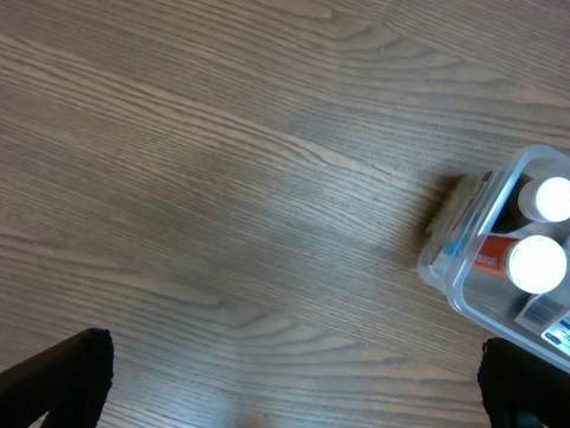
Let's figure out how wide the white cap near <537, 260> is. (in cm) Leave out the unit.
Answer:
3.4
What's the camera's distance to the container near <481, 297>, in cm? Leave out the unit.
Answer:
36.7
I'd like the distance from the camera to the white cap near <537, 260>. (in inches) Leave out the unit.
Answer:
8.8
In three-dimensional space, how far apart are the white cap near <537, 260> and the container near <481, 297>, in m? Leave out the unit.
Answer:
0.158
